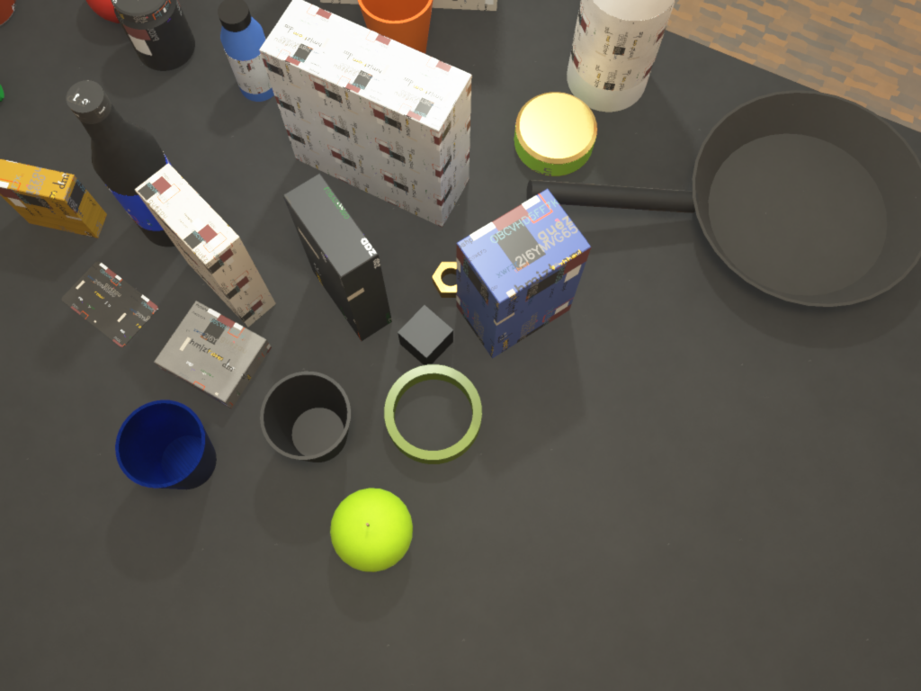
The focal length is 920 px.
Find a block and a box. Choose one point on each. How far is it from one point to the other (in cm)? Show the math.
Block: at (425, 336), depth: about 87.8 cm
Box: at (213, 354), depth: about 88.2 cm
Offset in the image plane: about 20.6 cm
Depth offset = 88.2 - 87.8 = 0.4 cm
Distance = sqrt(offset in the image plane^2 + depth offset^2) = sqrt(20.6^2 + 0.4^2) = 20.6 cm
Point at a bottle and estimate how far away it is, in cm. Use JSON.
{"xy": [245, 49], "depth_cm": 91.3}
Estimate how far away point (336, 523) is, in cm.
80.6
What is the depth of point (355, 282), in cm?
77.9
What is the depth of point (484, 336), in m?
0.887
